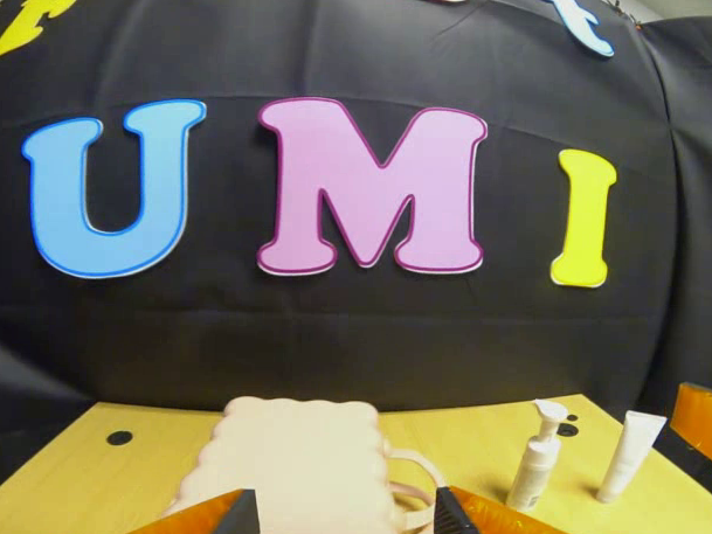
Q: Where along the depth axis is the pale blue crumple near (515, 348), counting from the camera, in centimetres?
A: I'd need a view that shows the pale blue crumple, and this one doesn't.
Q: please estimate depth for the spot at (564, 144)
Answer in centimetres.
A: 63.2 cm
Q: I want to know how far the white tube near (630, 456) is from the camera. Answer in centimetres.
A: 34.1 cm
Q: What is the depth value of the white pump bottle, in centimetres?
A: 35.8 cm
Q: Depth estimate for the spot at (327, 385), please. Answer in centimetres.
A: 63.7 cm
